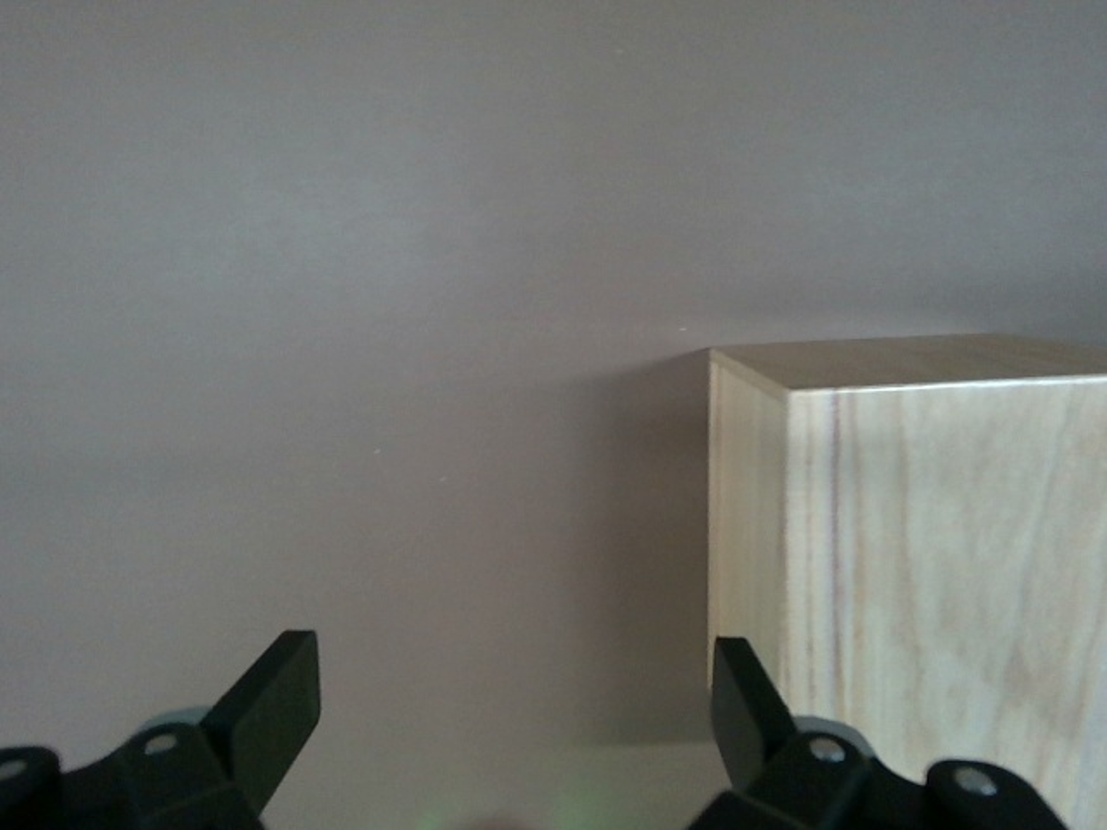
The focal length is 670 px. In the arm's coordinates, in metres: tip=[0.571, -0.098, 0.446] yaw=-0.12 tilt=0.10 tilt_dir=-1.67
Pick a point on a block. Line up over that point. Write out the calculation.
Block: pixel (908, 485)
Going straight down, the gripper lands at: (546, 396)
Gap right in the image ≈ 0.225 m
Gap up in the image ≈ -0.026 m
Image right, in the arm's axes = (cos(yaw), sin(yaw)) = (cos(-0.12), sin(-0.12)) = (0.993, -0.120)
Image up, in the arm's axes = (-sin(yaw), cos(yaw)) = (0.120, 0.993)
Move = gap right * image right + gap up * image up = 0.225 * (0.993, -0.120) + (-0.026) * (0.120, 0.993) = (0.220, -0.053) m
New position = tip + move = (0.571, -0.098) + (0.220, -0.053) = (0.791, -0.151) m
Length of the move = sqrt(0.220^2 + (-0.053)^2) = 0.226 m
Already lined up (within 0.02 m)? 0.226 >= 0.02, so no
